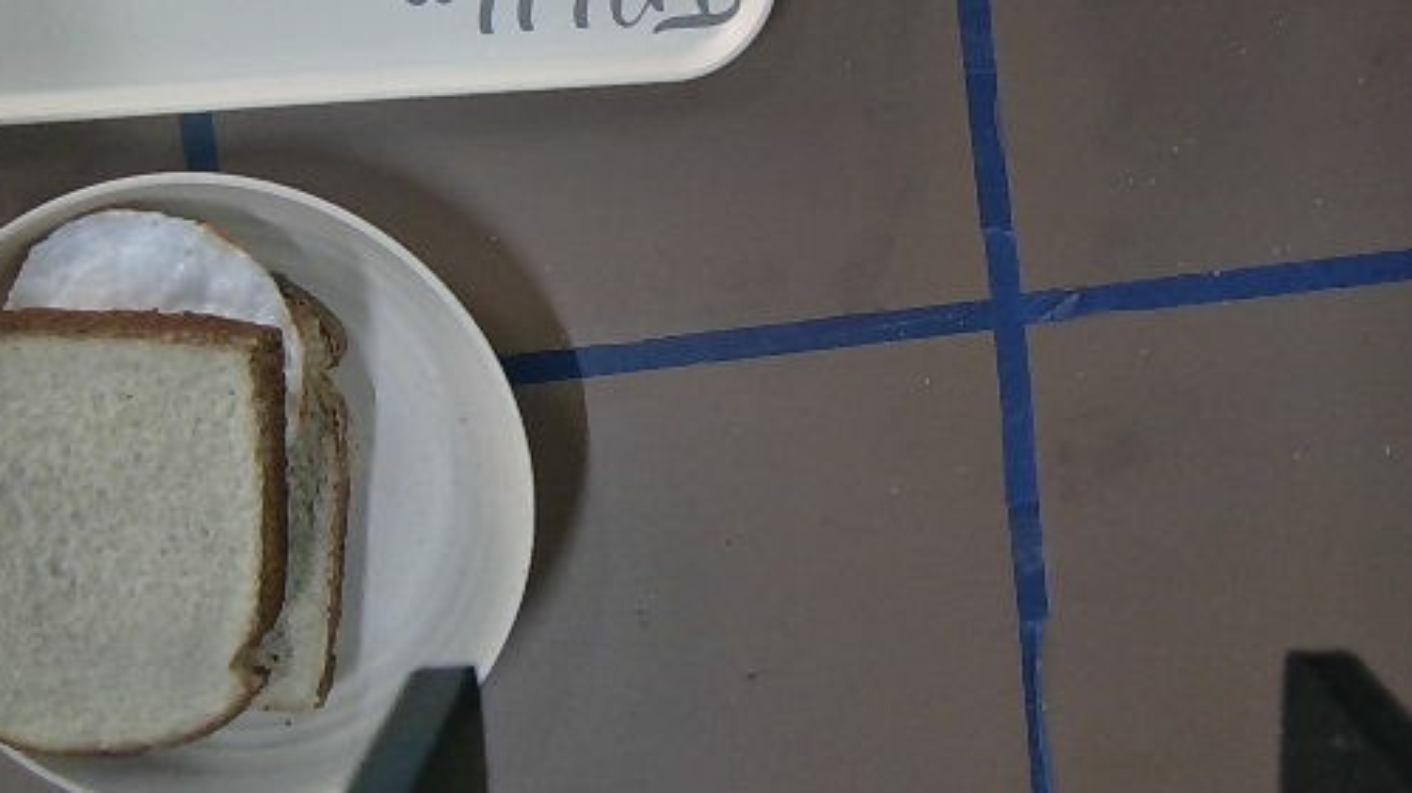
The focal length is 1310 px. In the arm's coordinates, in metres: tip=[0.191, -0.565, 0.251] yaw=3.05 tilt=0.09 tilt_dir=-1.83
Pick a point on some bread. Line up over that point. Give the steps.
Bread: at (88, 455)
Spot straight below the gripper: (807, 375)
Error right in the image: about -0.207 m
Error up in the image: about -0.012 m
Image right, in the arm's axes = (cos(yaw), sin(yaw)) = (cos(3.05), sin(3.05)) = (-0.996, 0.091)
Image up, in the arm's axes = (-sin(yaw), cos(yaw)) = (-0.091, -0.996)
Move = error right * image right + error up * image up = -0.207 * (-0.996, 0.091) + (-0.012) * (-0.091, -0.996) = (0.207, -0.007) m
Goal = tip + move = (0.191, -0.565) + (0.207, -0.007) = (0.398, -0.572) m
Distance to move = sqrt(0.207^2 + (-0.007)^2) = 0.207 m
Lined up already (within 0.02 m)? 0.207 >= 0.02, so no
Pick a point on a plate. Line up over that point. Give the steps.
Plate: at (441, 467)
Spot straight below the gripper: (807, 375)
Error right in the image: about -0.116 m
Error up in the image: about -0.026 m
Image right, in the arm's axes = (cos(yaw), sin(yaw)) = (cos(3.05), sin(3.05)) = (-0.996, 0.091)
Image up, in the arm's axes = (-sin(yaw), cos(yaw)) = (-0.091, -0.996)
Move = error right * image right + error up * image up = -0.116 * (-0.996, 0.091) + (-0.026) * (-0.091, -0.996) = (0.118, 0.015) m
Goal = tip + move = (0.191, -0.565) + (0.118, 0.015) = (0.309, -0.550) m
Distance to move = sqrt(0.118^2 + 0.015^2) = 0.119 m
Lined up already (within 0.02 m)? 0.119 >= 0.02, so no
